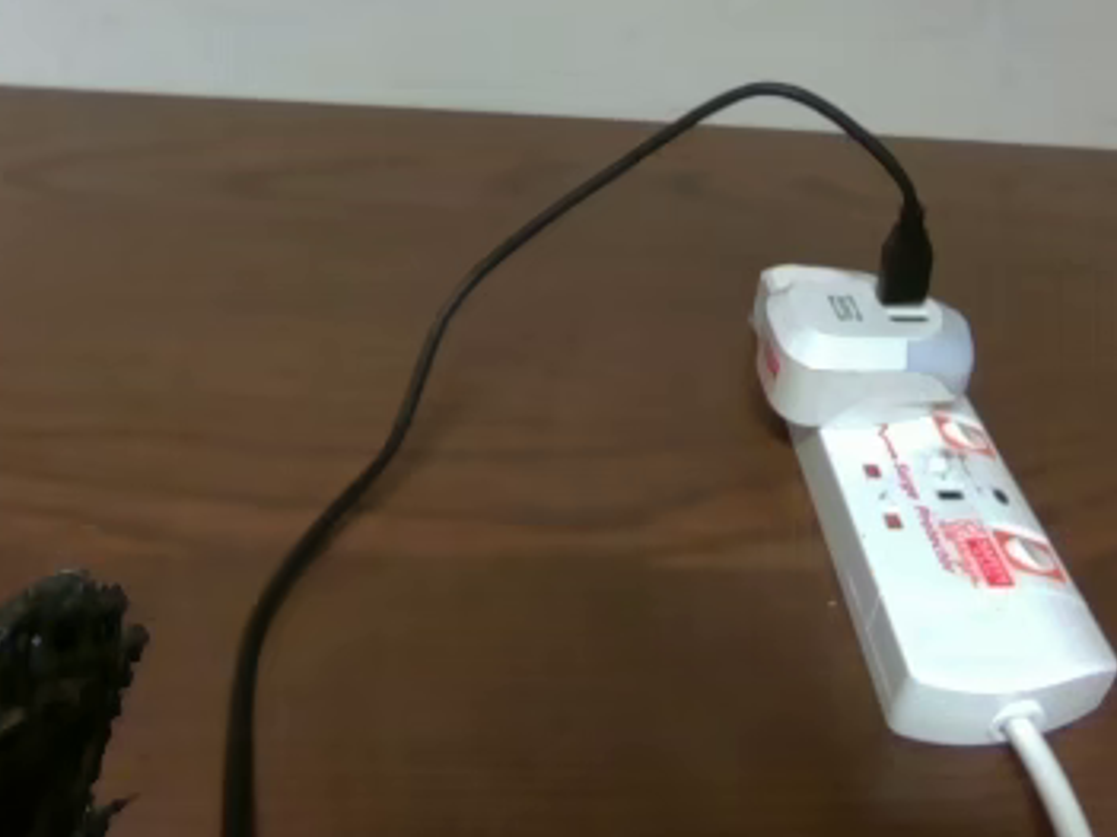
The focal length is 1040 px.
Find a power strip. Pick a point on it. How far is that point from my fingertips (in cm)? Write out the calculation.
Where the fingertips would meet: at (602, 657), depth ≈ 9.5 cm
Power strip: at (984, 647), depth ≈ 27.2 cm
Forward = object depth - fingertip depth = 27.2 - 9.5 = 17.7 cm
Right of the fingertips ≈ 10.1 cm
Down from the fingertips ≈ 6.3 cm
Total distance = sqrt(forward^2 + right^2 + down^2) = sqrt(17.7^2 + 10.1^2 + 6.3^2) = 21.3 cm
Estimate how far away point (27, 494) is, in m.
0.325
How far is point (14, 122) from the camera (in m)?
0.557
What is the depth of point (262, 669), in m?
0.278
